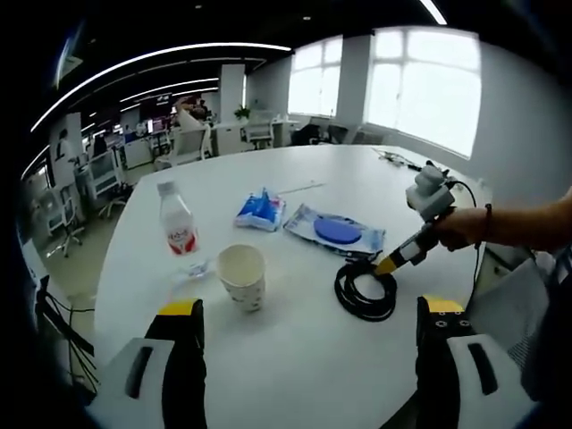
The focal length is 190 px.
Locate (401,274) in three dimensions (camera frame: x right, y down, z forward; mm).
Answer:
(190, 105, 324)

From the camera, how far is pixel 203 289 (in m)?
0.270

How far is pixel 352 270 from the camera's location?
0.316 m

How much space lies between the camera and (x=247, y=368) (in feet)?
0.574

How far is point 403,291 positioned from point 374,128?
2.819m

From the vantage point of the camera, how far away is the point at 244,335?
8.47 inches

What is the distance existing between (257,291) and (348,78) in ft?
11.317

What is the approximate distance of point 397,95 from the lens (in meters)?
2.006

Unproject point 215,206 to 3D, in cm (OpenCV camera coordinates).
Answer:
(-24.8, -3.9, 49.0)

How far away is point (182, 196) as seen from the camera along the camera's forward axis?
535 mm

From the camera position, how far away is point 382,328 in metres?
0.232

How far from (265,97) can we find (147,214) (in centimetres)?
571.9

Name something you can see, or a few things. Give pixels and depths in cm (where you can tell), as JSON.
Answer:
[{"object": "water bottle", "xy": [177, 219]}, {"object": "blue tissue packet", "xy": [261, 210], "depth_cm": 43.4}, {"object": "coiled black cable", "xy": [364, 290]}, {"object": "paper cup", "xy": [242, 275], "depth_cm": 22.8}, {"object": "blue lid", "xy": [335, 231], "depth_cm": 40.7}, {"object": "white table", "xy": [295, 357], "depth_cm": 19.6}]

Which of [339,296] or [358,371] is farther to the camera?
[339,296]

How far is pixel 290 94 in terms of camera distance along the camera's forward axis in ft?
12.812

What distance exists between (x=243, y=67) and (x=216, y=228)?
6.072m

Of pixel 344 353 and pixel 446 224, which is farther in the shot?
pixel 446 224

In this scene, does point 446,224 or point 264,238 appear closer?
point 446,224
